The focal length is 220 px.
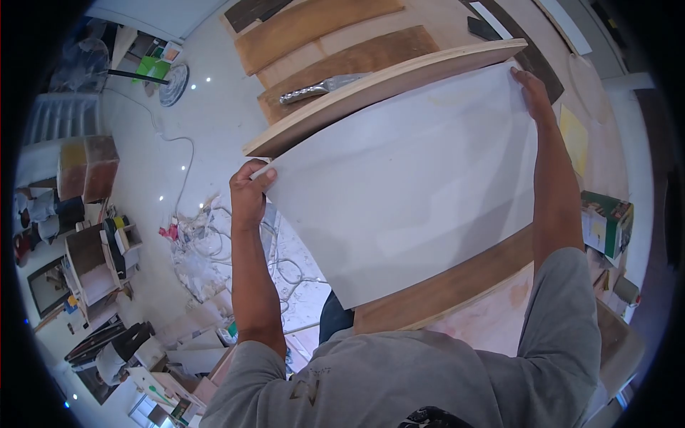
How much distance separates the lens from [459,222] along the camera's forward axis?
0.450 metres

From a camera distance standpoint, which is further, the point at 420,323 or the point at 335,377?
the point at 420,323

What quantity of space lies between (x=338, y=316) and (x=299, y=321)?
1.047 meters

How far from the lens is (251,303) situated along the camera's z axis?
34.5cm

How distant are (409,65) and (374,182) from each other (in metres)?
0.244

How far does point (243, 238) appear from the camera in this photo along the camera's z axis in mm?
360

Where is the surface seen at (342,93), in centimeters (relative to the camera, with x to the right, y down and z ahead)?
(-0.8, -18.4, 28.0)

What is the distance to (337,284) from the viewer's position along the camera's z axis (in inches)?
20.04

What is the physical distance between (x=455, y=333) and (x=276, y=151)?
2.238 feet

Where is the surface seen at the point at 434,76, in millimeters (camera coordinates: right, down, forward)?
(169, -277, 333)

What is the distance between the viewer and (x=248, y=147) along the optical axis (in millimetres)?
317

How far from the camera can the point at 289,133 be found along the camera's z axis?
32.1 centimetres

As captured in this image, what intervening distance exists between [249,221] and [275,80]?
1.126ft

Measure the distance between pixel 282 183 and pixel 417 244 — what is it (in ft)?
1.034

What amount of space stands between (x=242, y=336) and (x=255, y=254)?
0.163m

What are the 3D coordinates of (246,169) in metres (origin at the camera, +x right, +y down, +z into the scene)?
(-0.180, -0.089, 0.352)

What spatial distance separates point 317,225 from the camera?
1.557 ft

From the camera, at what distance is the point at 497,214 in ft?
1.425

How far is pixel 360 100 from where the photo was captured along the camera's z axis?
333 mm
